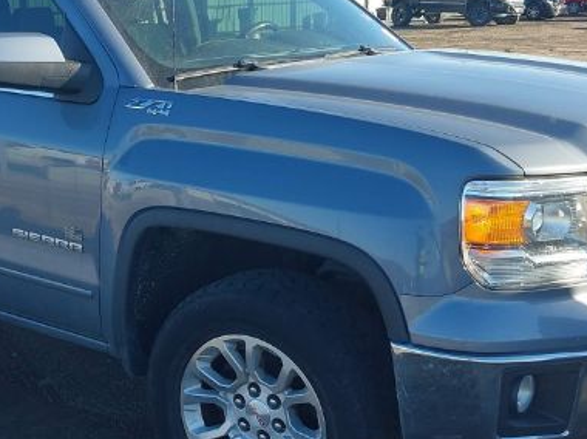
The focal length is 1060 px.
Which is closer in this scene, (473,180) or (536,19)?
(473,180)

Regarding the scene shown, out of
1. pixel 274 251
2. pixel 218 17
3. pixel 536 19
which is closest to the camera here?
pixel 274 251

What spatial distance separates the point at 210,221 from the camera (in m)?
3.43

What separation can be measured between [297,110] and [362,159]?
32 cm

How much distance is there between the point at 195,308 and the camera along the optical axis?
3.54 metres

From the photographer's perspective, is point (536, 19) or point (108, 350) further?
point (536, 19)

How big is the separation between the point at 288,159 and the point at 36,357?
2487mm

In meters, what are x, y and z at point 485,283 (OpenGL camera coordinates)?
(0.53, -0.18, -3.03)

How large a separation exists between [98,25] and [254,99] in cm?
75

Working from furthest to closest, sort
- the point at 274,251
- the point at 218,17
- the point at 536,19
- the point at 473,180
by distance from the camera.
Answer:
the point at 536,19
the point at 218,17
the point at 274,251
the point at 473,180

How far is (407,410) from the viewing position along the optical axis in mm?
3114

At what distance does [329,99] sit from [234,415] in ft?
3.64

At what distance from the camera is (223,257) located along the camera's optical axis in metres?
3.81

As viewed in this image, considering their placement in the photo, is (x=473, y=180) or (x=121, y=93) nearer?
(x=473, y=180)

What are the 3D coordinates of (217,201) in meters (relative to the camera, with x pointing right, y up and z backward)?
(-0.25, 0.06, -3.39)

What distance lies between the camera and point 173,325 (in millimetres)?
3606

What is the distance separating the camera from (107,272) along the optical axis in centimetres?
376

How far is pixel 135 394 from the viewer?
15.9 ft

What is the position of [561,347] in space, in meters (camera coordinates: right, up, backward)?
(0.73, -0.35, -3.02)

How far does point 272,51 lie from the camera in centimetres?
424

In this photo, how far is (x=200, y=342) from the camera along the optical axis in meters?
3.56

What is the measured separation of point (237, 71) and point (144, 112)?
0.47m

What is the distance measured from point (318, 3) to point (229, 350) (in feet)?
6.32
